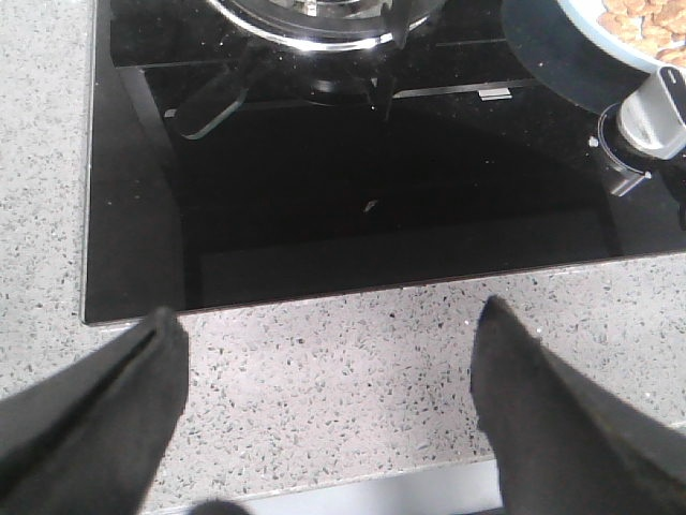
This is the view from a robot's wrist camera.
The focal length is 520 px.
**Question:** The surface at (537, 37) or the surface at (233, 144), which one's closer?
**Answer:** The surface at (233, 144)

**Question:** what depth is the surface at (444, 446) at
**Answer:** 242 millimetres

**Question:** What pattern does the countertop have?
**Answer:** Small dark speckles on a pale background

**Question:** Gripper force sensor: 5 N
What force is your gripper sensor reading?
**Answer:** My gripper force sensor is reading 5 N.

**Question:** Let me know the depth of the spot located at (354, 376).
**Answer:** 252 millimetres

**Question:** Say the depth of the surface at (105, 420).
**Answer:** 78 millimetres

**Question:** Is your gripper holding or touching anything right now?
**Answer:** No, my gripper isn't holding or touching anything that I can see.

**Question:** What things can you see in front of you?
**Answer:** I can see a black gas stove with a burner and a knob, a pan with brown pieces of food in it, and a speckled countertop.

